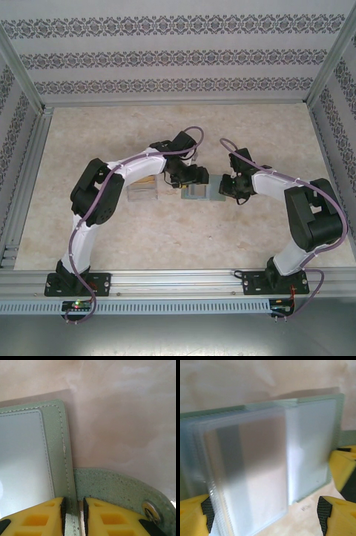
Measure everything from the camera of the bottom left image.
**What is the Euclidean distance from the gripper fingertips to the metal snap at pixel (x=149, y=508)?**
43 millimeters.

